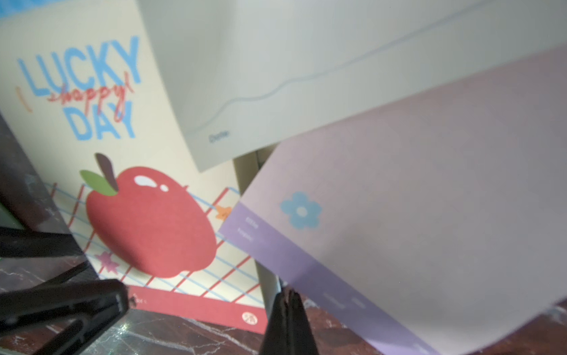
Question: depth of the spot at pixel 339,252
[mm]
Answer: Depth: 79 mm.

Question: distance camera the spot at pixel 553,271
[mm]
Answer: Looks like 62 mm.

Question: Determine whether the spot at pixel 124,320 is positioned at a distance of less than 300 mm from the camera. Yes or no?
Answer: yes

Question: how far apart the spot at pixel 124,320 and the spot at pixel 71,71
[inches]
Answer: Around 6.9 in.

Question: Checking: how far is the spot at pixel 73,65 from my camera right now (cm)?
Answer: Roughly 7.0 cm.

